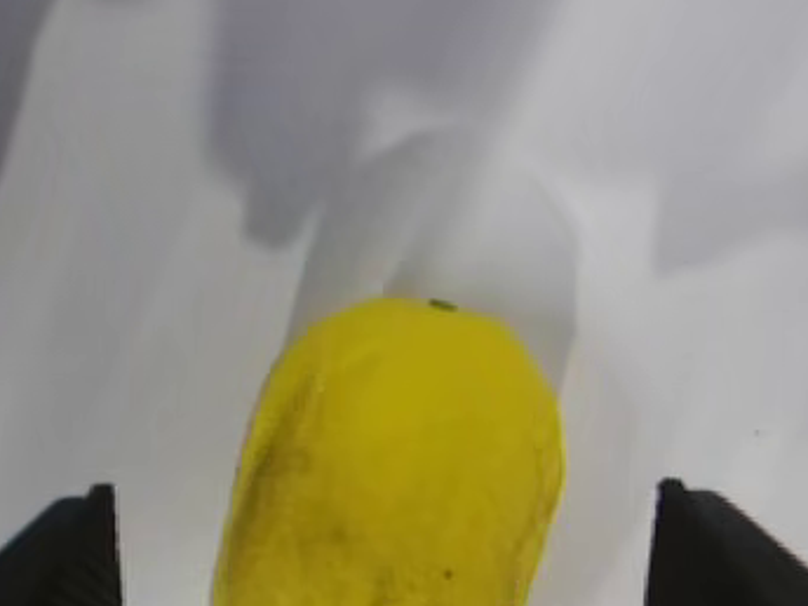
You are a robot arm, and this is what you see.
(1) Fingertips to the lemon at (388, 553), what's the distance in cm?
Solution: Approximately 1.8 cm
